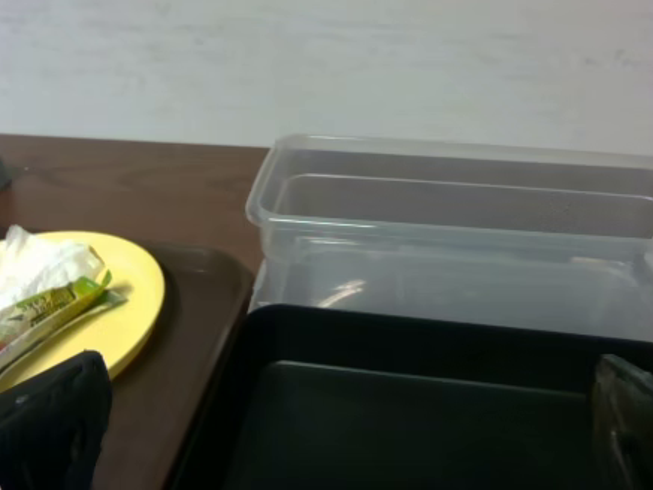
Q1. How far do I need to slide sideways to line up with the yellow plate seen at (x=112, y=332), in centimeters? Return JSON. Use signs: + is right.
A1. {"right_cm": -15.4}

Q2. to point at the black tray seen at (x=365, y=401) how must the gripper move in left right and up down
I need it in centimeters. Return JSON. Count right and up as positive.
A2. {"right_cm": 1.3, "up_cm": -14.9}

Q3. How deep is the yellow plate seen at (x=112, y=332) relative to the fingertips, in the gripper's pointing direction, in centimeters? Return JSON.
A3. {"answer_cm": 18.8}

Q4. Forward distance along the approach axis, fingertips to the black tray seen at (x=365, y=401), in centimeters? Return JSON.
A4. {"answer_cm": 14.8}

